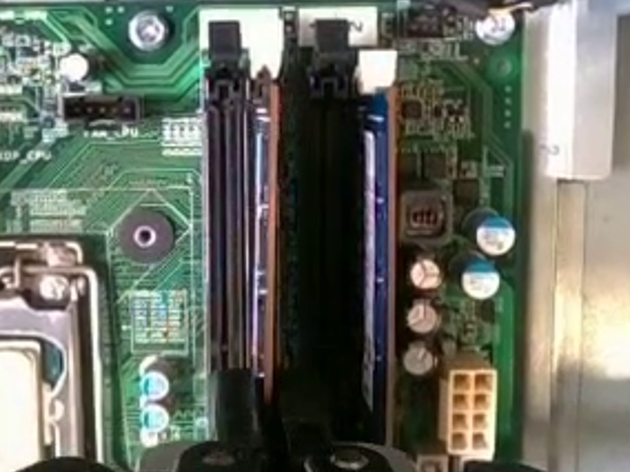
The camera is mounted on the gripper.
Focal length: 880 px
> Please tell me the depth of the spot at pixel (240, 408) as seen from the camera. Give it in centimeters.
I'd say 14.8 centimeters.
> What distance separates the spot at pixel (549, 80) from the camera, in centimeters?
Roughly 19.8 centimeters.
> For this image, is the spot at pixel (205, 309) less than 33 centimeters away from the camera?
yes
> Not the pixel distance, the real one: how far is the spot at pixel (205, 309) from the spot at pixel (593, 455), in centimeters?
Roughly 11.0 centimeters in a straight line.
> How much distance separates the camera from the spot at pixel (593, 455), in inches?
8.9 inches from the camera.
